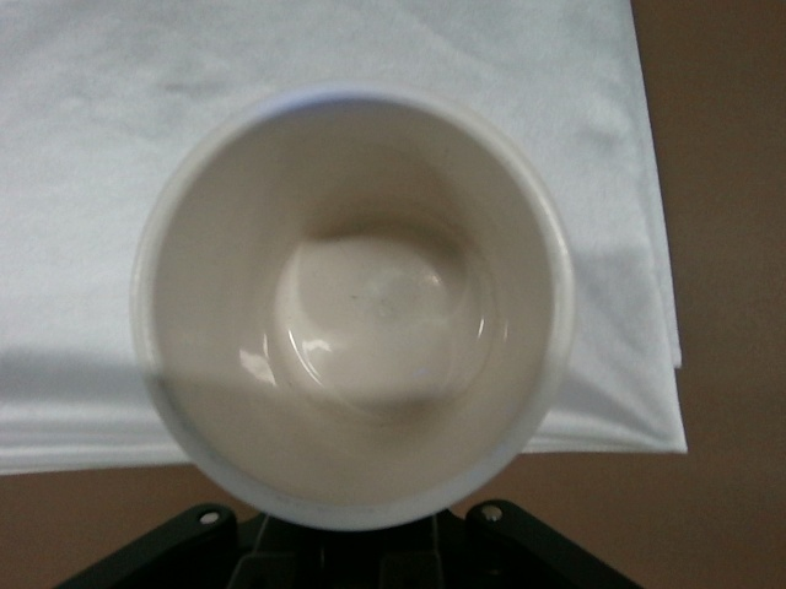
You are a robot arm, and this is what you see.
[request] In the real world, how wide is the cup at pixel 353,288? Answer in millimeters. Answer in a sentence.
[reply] The cup at pixel 353,288 measures 97 mm across.
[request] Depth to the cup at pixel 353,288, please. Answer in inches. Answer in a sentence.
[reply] Looking through the camera, the cup at pixel 353,288 is about 7.3 in away.
